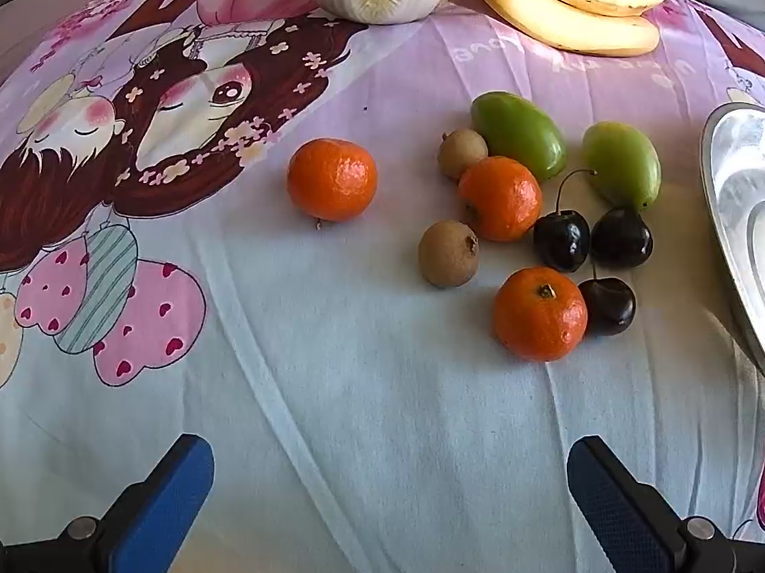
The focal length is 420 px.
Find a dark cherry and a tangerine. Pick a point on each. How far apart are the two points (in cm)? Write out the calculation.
Dark cherry: pixel (619, 236), depth ≈ 16.4 cm
Tangerine: pixel (330, 175), depth ≈ 16.2 cm
Difference in the image plane ≈ 12.9 cm
Depth difference = 16.4 - 16.2 = 0.2 cm
Straight-line distance = sqrt(difference in the image plane^2 + depth difference^2) = sqrt(12.9^2 + 0.2^2) = 12.9 cm
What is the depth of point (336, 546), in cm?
13.9
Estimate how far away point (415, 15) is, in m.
0.229
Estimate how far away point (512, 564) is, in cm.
13.3
